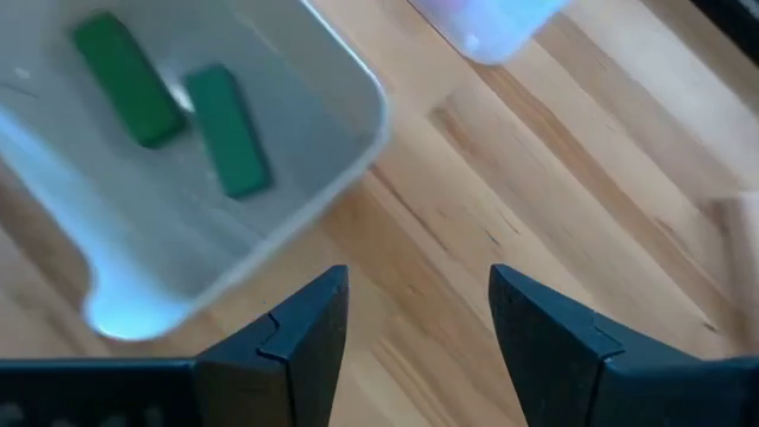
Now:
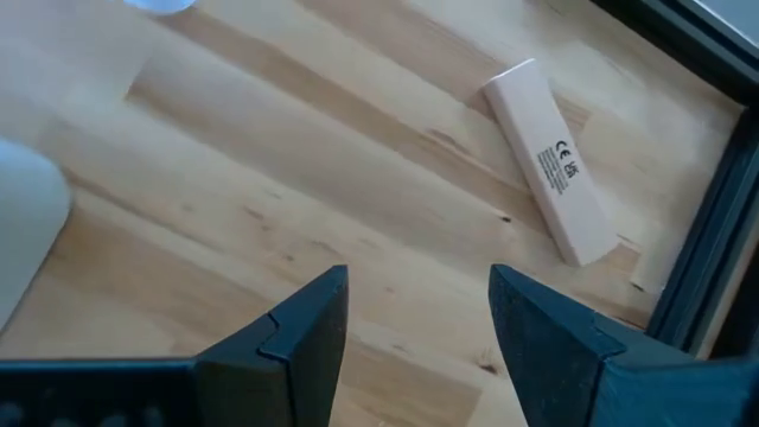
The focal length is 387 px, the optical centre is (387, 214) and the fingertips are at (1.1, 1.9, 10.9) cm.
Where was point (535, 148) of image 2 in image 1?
out of view
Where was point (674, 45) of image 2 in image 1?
out of view
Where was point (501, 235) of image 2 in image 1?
[701, 341]
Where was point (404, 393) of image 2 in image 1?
out of view
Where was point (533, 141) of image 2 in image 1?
out of view
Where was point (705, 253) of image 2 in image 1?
out of view
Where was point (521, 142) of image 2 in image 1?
[751, 265]
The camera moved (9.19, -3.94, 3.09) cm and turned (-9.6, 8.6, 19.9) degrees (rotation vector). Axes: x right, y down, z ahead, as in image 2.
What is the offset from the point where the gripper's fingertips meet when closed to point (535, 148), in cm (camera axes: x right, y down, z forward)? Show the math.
Match in image 1: out of view, so can't triangulate
Depth by eye ≈ 21.5 cm
Right of the camera = (x − centre x) × depth ÷ focal length = (535 − 387) × 21.5 ÷ 387 = 8.2 cm
Down from the camera = (y − centre y) × depth ÷ focal length = (148 − 214) × 21.5 ÷ 387 = -3.7 cm
From the fingertips = (right, down, depth) − fingertips = (8.2, -3.7, 21.5) − (1.1, 1.9, 10.9) = (7.1, -5.6, 10.6) cm
Would closing now pinch that exact spot? no
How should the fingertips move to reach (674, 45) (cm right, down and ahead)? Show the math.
Match in image 1: out of view, so can't triangulate
Depth by eye ≈ 23.9 cm
Right of the camera ≈ 17.9 cm
Down from the camera ≈ -10.6 cm
From the fingertips = (right, down, depth) − fingertips = (17.9, -10.6, 23.9) − (1.1, 1.9, 10.9) = (16.8, -12.5, 13.0) cm
Would closing now pinch that exact spot? no
